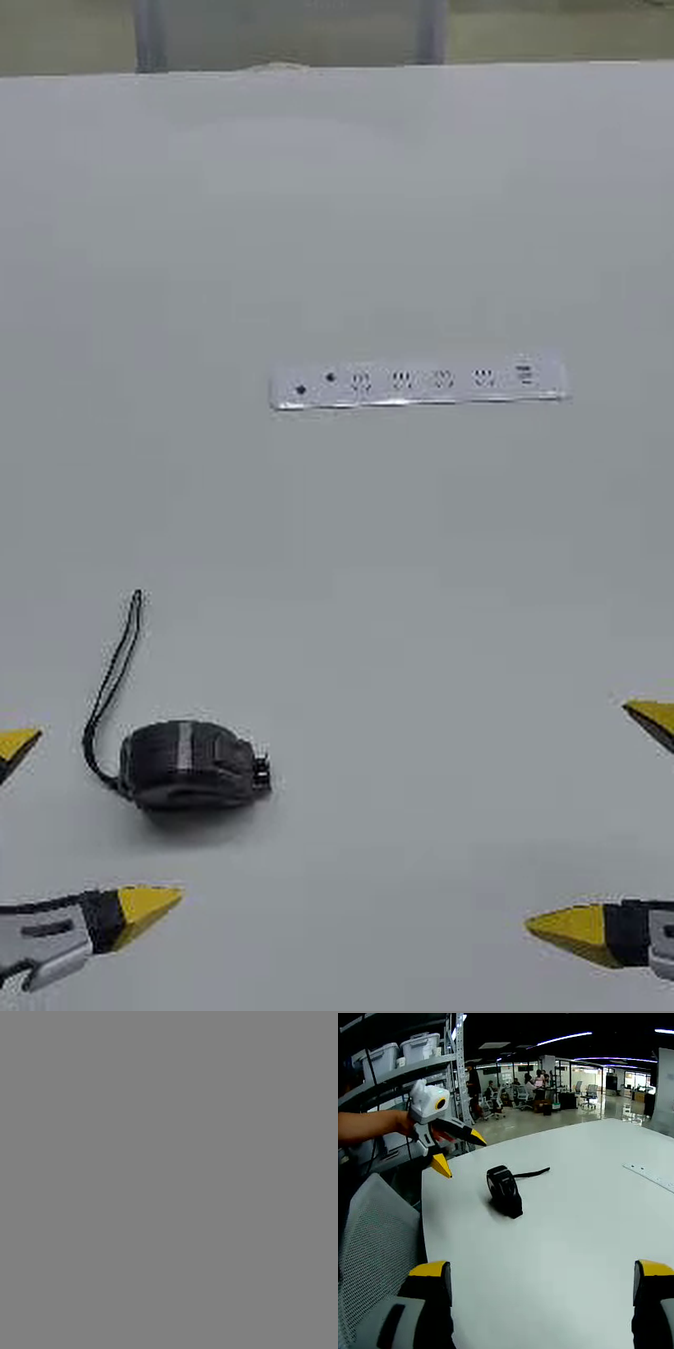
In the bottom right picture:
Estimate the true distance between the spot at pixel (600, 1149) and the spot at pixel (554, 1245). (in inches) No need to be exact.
Just about 18 inches.
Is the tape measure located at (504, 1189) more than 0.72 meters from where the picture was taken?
No.
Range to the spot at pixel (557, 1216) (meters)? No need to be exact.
About 0.33 meters.
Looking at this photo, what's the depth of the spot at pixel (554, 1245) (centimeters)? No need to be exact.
Approximately 27 centimeters.
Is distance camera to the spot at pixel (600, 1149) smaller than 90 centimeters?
Yes.
